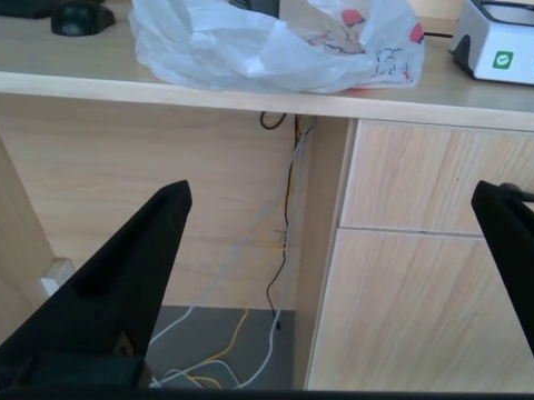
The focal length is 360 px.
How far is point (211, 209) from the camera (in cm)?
97.9
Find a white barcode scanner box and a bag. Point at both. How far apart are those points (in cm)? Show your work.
White barcode scanner box: pixel (514, 45), depth: about 36.6 cm
Bag: pixel (215, 46), depth: about 23.4 cm
Offset across the image: about 27.8 cm
Depth offset = 36.6 - 23.4 = 13.2 cm
Straight-line distance = sqrt(offset across the image^2 + depth offset^2) = sqrt(27.8^2 + 13.2^2) = 30.8 cm
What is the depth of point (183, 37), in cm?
24.9
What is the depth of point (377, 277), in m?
0.494
